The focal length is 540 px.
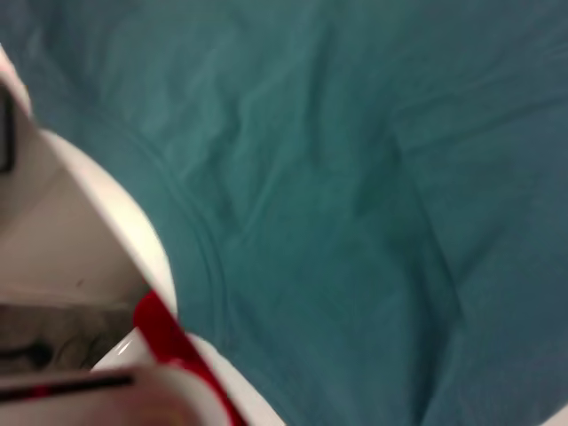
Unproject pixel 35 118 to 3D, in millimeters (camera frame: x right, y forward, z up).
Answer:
(-160, 342, 60)

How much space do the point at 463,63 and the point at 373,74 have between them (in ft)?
0.145

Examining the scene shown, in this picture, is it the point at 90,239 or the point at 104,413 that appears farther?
the point at 90,239

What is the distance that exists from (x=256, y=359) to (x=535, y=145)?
166 mm

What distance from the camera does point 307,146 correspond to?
0.918 feet

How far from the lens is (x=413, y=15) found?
0.266 metres

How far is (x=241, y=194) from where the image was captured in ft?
0.935

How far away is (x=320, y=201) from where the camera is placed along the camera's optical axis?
0.271 meters

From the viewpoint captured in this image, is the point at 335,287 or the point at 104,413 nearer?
the point at 335,287

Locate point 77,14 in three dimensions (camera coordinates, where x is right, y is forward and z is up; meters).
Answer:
(-0.138, 0.353, 0.130)

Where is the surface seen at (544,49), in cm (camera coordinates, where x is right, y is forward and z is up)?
(11.4, 24.3, 7.4)

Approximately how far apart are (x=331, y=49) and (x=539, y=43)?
9.9 centimetres

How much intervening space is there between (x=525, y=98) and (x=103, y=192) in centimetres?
23.0

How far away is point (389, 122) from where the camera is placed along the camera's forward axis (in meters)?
0.273

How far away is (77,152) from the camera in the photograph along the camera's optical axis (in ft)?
1.079

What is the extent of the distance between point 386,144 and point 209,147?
0.313ft

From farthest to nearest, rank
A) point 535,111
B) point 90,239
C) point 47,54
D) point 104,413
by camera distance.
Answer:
1. point 90,239
2. point 104,413
3. point 47,54
4. point 535,111

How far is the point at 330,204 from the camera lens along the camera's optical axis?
26.9 centimetres

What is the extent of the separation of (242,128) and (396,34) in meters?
0.093

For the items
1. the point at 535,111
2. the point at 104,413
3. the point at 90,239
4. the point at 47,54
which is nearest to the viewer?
the point at 535,111

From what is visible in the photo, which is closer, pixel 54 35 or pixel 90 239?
pixel 54 35

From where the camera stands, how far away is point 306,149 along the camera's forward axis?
28.0 cm

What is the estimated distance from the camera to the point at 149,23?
33.2 cm
